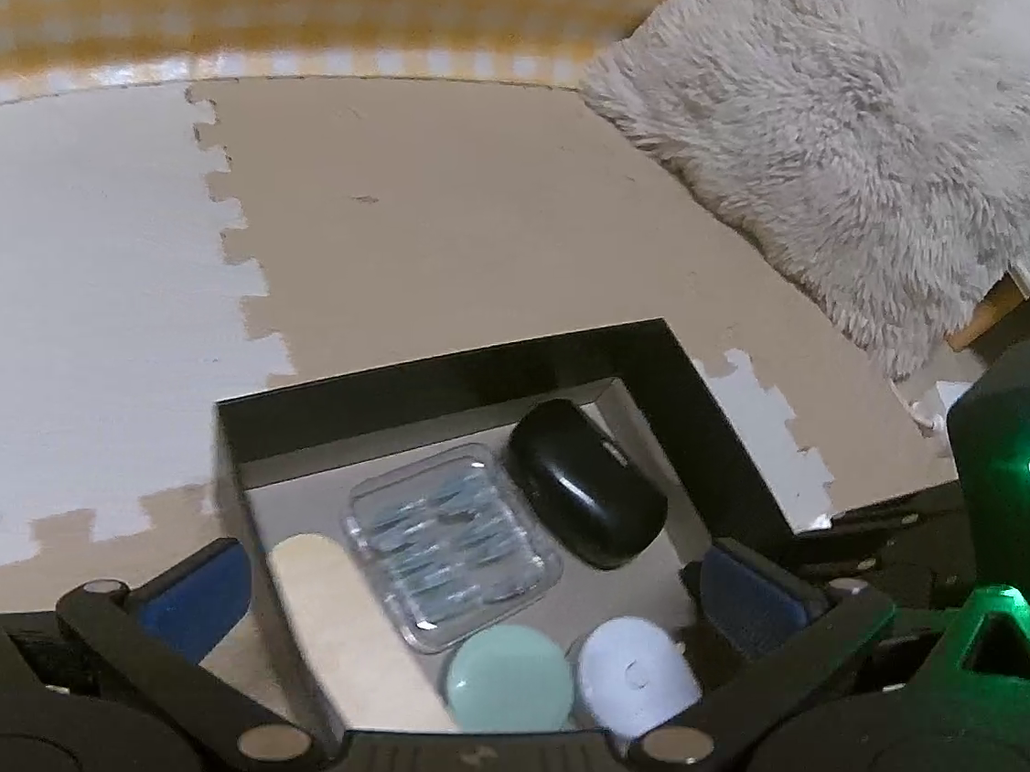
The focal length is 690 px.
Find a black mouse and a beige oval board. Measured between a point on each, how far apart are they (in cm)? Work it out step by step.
Black mouse: pixel (596, 504), depth ~ 28.1 cm
Beige oval board: pixel (352, 648), depth ~ 22.6 cm
Gap across the image ~ 10.3 cm
Depth gap = 28.1 - 22.6 = 5.5 cm
Distance = sqrt(gap across the image**2 + depth gap**2) = sqrt(10.3**2 + 5.5**2) = 11.7 cm
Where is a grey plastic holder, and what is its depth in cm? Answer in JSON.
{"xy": [449, 546], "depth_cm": 26.1}
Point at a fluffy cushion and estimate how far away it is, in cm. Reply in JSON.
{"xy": [871, 83], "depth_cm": 38.2}
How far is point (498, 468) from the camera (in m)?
0.290
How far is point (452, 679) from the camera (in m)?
0.230
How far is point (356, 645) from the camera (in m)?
0.227
